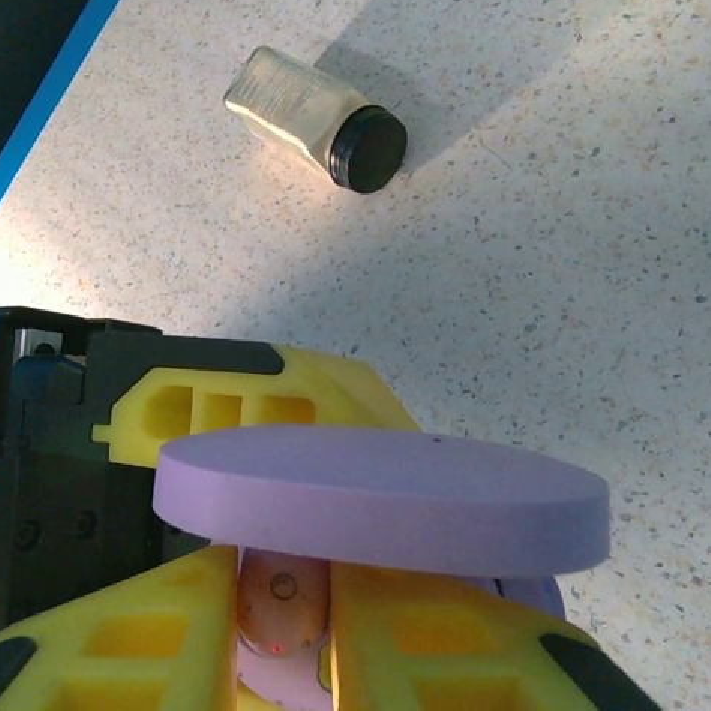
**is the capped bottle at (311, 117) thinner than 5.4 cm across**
Yes

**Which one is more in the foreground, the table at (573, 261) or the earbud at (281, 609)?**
The earbud

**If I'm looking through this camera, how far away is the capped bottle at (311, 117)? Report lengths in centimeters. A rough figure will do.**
30 cm

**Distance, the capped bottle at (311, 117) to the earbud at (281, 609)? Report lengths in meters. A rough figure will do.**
0.27 m

